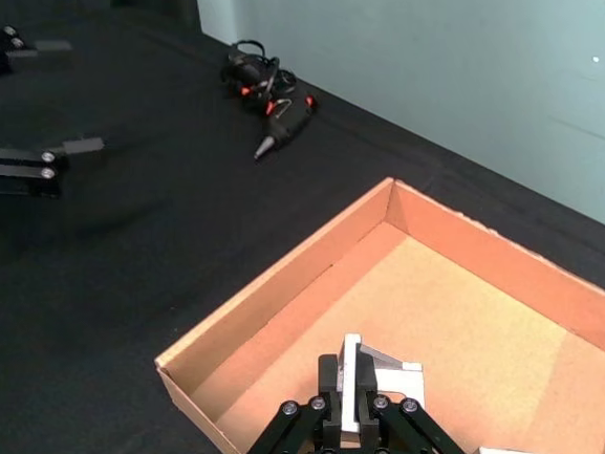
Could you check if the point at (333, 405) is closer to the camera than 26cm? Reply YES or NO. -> YES
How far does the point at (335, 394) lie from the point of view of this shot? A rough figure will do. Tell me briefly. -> The depth is 14cm.
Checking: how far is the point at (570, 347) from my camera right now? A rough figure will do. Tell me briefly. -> About 25cm from the camera.
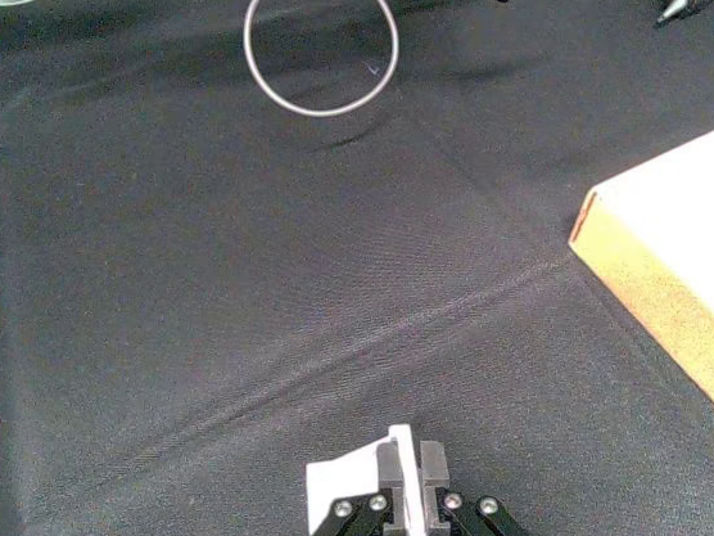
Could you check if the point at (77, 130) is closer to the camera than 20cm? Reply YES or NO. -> NO
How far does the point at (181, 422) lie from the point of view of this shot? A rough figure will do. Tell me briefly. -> The depth is 21cm.
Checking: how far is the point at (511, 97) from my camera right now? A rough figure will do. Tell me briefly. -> About 32cm from the camera.
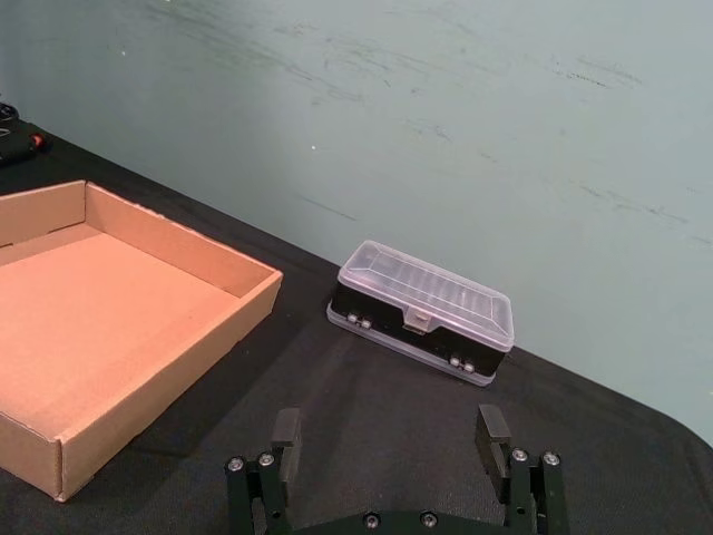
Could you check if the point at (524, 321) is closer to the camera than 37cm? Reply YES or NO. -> NO
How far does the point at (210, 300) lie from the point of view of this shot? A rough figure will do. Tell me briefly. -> The depth is 35cm.
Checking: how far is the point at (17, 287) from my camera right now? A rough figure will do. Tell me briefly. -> About 30cm from the camera.
